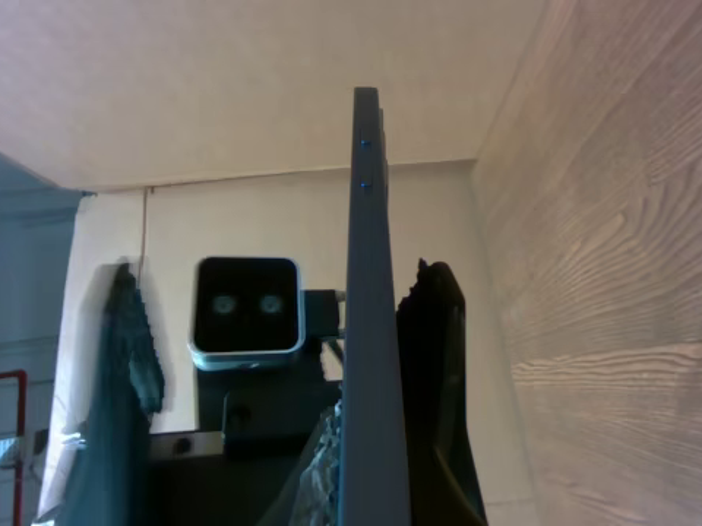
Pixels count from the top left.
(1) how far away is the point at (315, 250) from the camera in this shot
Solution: 37.5in
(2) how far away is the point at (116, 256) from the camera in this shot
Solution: 39.0in
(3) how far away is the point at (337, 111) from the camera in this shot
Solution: 27.9in
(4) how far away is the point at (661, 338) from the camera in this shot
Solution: 14.8in
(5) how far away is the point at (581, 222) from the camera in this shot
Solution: 19.3in
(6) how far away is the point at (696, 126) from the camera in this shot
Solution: 12.1in
